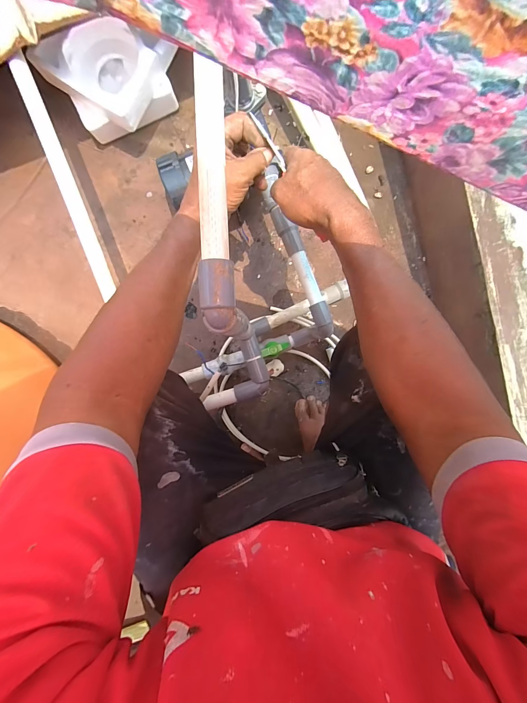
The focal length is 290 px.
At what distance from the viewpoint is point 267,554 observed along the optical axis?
245 millimetres

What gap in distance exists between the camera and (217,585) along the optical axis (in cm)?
22.1

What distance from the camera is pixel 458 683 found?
13.9cm

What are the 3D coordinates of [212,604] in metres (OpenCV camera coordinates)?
(-0.033, 0.169, 0.201)

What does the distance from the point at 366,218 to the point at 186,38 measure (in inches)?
8.31

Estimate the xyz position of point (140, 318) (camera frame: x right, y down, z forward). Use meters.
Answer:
(-0.123, -0.034, 0.300)

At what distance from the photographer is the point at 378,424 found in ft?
1.20

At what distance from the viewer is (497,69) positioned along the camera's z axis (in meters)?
0.10

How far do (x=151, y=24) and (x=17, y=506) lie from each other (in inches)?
11.23

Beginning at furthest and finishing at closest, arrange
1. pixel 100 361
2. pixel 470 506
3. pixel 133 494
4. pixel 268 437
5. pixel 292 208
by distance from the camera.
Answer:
pixel 268 437 > pixel 292 208 > pixel 100 361 > pixel 133 494 > pixel 470 506

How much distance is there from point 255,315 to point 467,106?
59.0 centimetres

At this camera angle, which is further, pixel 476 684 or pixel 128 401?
pixel 128 401

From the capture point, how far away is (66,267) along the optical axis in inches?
28.74

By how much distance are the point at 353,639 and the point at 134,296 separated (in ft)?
1.02

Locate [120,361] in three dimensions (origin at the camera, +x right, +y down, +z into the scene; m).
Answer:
(-0.139, 0.010, 0.291)

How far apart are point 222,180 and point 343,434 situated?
32.4 cm

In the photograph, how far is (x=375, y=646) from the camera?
15.9 cm

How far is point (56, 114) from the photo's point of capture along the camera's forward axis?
67.3cm

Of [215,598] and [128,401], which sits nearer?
[215,598]

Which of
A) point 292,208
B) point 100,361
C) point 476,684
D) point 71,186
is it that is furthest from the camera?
point 71,186

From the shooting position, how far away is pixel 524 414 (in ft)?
1.72

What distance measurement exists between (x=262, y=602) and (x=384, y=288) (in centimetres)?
27.8
